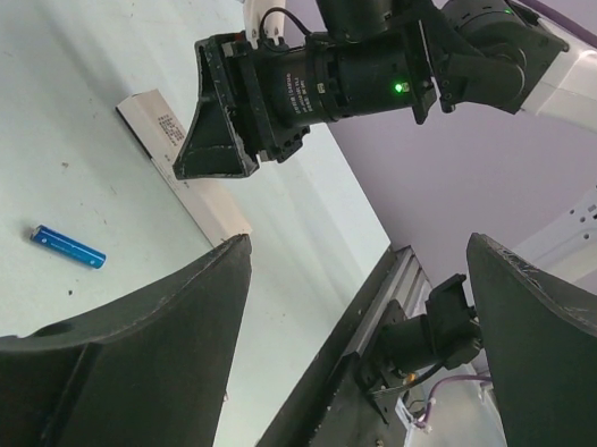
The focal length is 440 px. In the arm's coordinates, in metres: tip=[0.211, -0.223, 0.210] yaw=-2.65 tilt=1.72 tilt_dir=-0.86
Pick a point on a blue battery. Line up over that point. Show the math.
Blue battery: pixel (48, 237)
Where the gripper would land: (9, 410)
Offset right in the picture ≈ -0.039 m, ignoring height (the point only appears right of the landing spot because of the viewpoint)
Offset up in the picture ≈ 0.084 m
Picture right, in the arm's axes = (cos(yaw), sin(yaw)) = (cos(-2.65), sin(-2.65)) = (-0.882, -0.472)
Picture up, in the arm's axes = (-sin(yaw), cos(yaw)) = (0.472, -0.882)
Move = offset right * picture right + offset up * picture up = -0.039 * (-0.882, -0.472) + 0.084 * (0.472, -0.882) = (0.074, -0.056) m
Target = tip + move = (0.211, -0.223) + (0.074, -0.056) = (0.285, -0.279) m
Distance to move = sqrt(0.074^2 + (-0.056)^2) = 0.093 m
Lined up already (within 0.02 m)? 0.093 >= 0.02, so no
